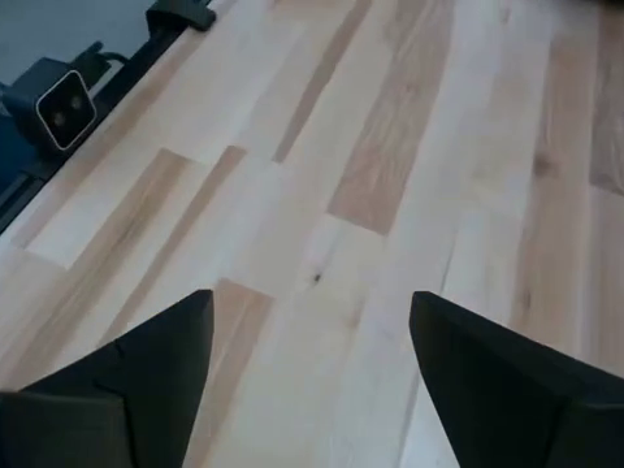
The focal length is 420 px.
How far away does the spot at (x=337, y=92) sit from the point where this was shot?
=> Approximately 36.2cm.
The spot at (x=337, y=92) to the spot at (x=550, y=294), how far?
=> Approximately 22.1cm.
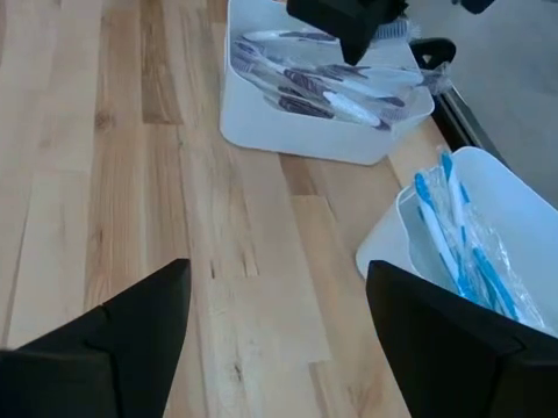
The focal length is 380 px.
How far away does the spot at (x=480, y=136) sit from the point where this was shot?
=> Approximately 215.1cm.
The spot at (x=492, y=57) to the spot at (x=58, y=158), how far?
=> Approximately 313.8cm.
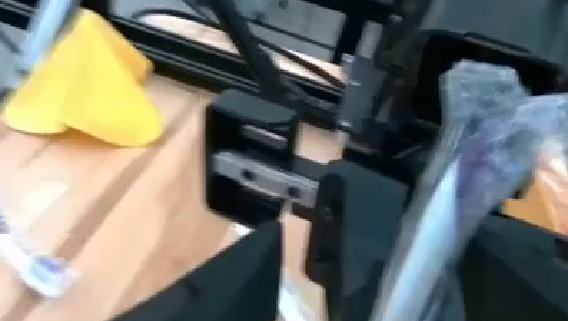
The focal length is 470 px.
How far away does the spot at (x=37, y=267) sit from the point where this was shot?
=> Approximately 32.4cm.
The spot at (x=356, y=119) to the spot at (x=289, y=244), how far?
=> Approximately 19.5cm.
